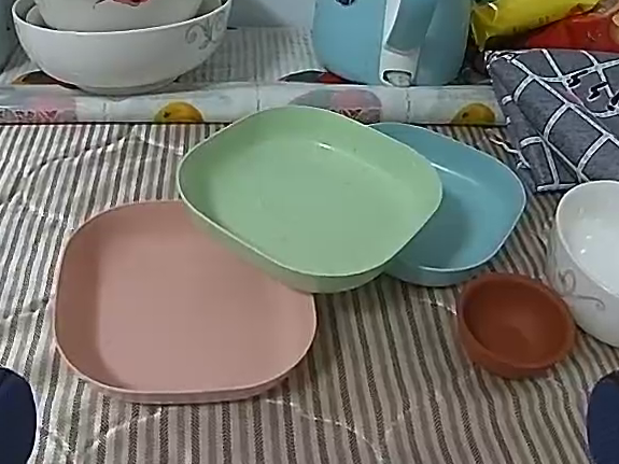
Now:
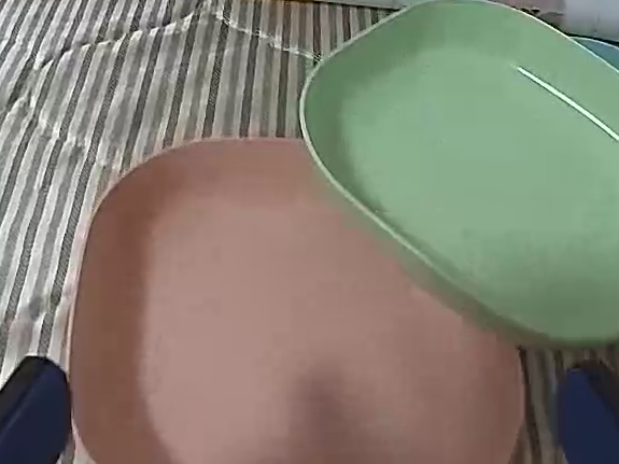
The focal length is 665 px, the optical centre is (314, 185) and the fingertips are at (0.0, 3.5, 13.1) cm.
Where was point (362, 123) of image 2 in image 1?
[220, 184]
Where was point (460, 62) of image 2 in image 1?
[282, 144]
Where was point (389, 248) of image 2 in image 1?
[236, 248]
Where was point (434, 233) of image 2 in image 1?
[262, 237]
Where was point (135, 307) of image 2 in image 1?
[92, 297]
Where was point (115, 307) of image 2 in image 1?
[80, 299]
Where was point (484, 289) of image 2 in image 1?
[288, 260]
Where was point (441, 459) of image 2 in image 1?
[271, 361]
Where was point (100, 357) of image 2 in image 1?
[73, 327]
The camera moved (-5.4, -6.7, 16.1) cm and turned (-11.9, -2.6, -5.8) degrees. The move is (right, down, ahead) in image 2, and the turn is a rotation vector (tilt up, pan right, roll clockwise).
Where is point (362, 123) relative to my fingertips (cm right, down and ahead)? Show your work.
Same point in image 1: (220, 184)
Lens distortion: small
Corrected for the turn = (220, 184) rotated by (11.9, 2.6, 5.8) degrees = (256, 36)
Shift in x = 256 − 362 = -106 px
Pixels from centre = 256 − 314 = -58 px
Depth = (focal length × move right − pixels from centre × move ahead) ÷ shift = (665 × (-5.4) − (-58) × 16.1) ÷ (-106) = (-3591 − (-933.8)) ÷ (-106) = -2657.2 ÷ (-106) = 25.1 cm
Right of the camera = (x − centre x) × depth ÷ focal length = (362 − 314) × 25.1 ÷ 665 = 1.8 cm
Down from the camera = (y − centre y) × depth ÷ focal length = (123 − 185) × 25.1 ÷ 665 = -2.3 cm
From the fingertips = (right, down, depth) − fingertips = (1.8, -2.3, 25.1) − (0.0, 3.5, 13.1) = (1.8, -5.8, 12.0) cm
Would the fingertips close on that exact spot? no
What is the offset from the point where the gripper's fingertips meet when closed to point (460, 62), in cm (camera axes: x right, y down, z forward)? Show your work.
Same point in image 1: (282, 144)
Lens distortion: small
Corrected for the turn = (282, 144) rotated by (11.9, 2.6, 5.8) degrees = (323, 0)
Shift in x = 323 − 460 = -137 px
Pixels from centre = 323 − 314 = 9 px
Depth = (focal length × move right − pixels from centre × move ahead) ÷ shift = (665 × (-5.4) − 9 × 16.1) ÷ (-137) = (-3591 − 144.9) ÷ (-137) = -3735.9 ÷ (-137) = 27.3 cm
Right of the camera ≈ 6.1 cm
Down from the camera ≈ -5.2 cm
From the fingertips = (right, down, depth) − fingertips = (6.1, -5.2, 27.3) − (0.0, 3.5, 13.1) = (6.1, -8.7, 14.2) cm
Would the fingertips close on that exact spot? no
